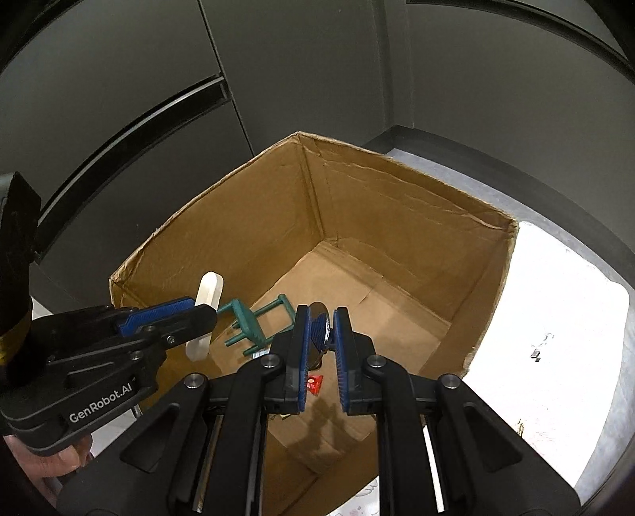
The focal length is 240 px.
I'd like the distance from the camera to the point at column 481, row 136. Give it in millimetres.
About 379 mm

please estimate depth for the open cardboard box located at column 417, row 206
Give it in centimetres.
About 24 cm

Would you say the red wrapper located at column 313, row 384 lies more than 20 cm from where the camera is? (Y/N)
Y

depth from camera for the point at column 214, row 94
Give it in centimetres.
About 24 cm

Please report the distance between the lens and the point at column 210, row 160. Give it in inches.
About 11 in

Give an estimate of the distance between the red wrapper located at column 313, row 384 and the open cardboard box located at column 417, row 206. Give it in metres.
About 0.27 m

